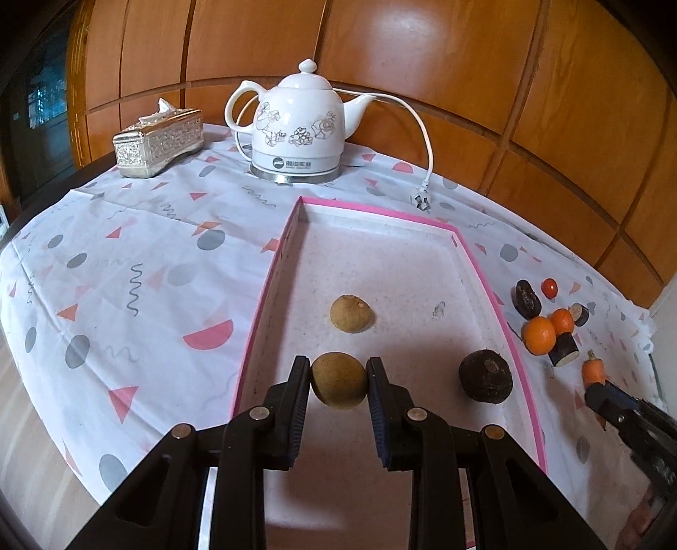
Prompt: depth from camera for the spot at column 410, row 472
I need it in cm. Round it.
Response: About 12 cm

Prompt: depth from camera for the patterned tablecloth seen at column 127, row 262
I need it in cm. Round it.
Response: About 20 cm

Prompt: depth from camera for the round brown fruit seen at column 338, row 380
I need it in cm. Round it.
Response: About 11 cm

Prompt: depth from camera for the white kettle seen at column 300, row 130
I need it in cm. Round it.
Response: About 30 cm

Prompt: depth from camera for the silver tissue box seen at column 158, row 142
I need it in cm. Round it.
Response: About 32 cm

